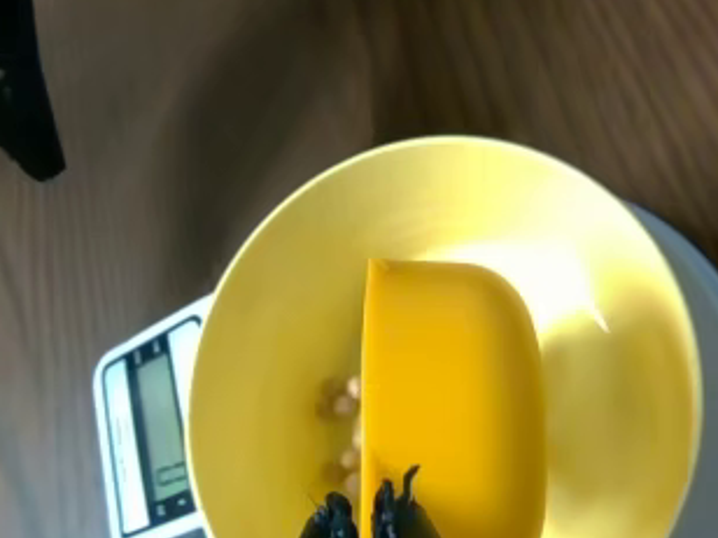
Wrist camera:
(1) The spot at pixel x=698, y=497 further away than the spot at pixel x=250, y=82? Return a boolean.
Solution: false
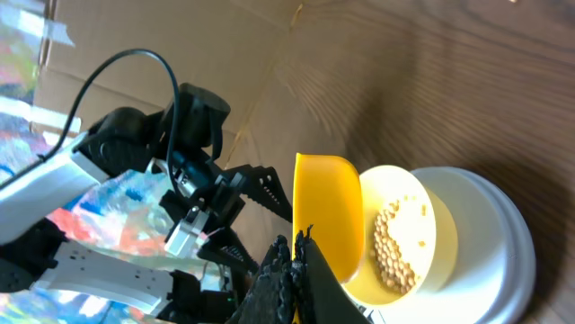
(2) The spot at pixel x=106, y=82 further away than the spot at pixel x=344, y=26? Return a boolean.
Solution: true
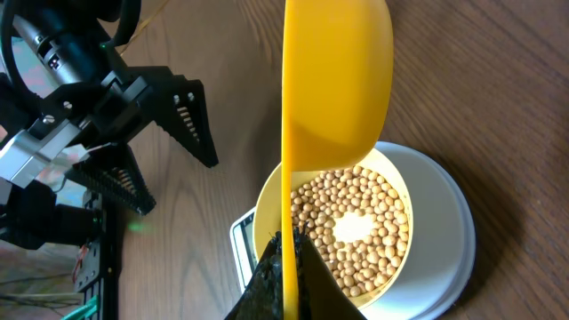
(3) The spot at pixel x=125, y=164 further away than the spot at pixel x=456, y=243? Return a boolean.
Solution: true
